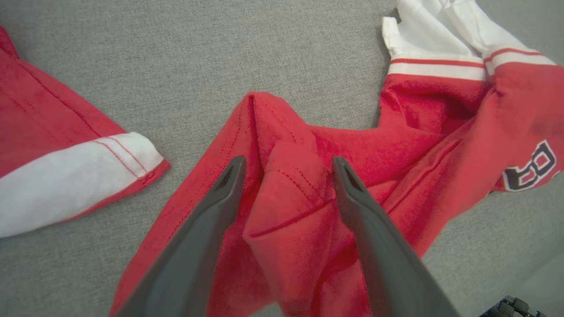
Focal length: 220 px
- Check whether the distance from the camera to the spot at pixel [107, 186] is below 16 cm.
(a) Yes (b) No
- a
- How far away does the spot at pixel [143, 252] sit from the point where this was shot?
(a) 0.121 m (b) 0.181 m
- a
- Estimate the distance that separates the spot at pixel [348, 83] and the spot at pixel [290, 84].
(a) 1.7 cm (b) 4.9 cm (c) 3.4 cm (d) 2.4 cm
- b
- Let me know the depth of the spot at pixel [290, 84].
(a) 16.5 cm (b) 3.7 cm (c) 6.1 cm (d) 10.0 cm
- a
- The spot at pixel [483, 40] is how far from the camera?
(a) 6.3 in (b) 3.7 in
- a
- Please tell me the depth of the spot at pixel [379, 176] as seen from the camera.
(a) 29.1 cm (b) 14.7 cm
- b
